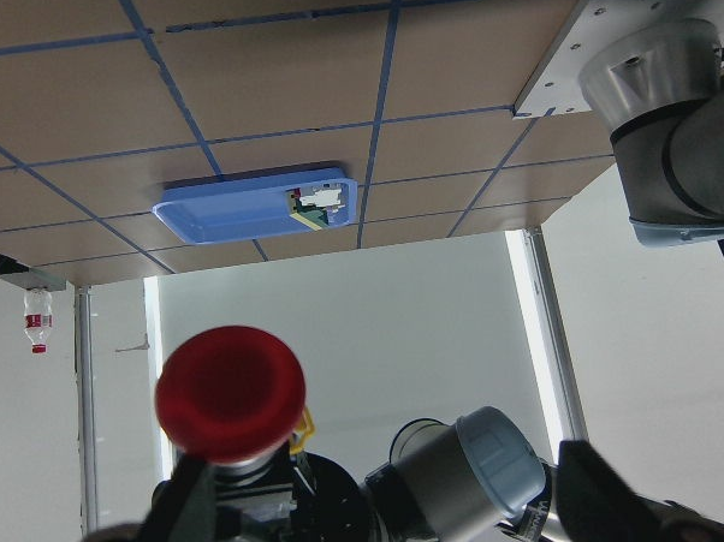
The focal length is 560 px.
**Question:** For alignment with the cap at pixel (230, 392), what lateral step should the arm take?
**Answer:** left 4.2 cm

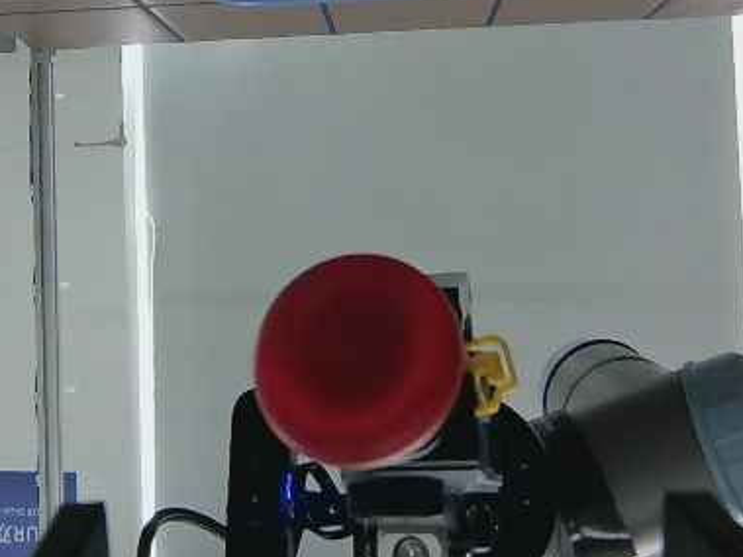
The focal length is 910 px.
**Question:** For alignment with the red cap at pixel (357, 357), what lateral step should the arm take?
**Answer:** left 0.2 cm

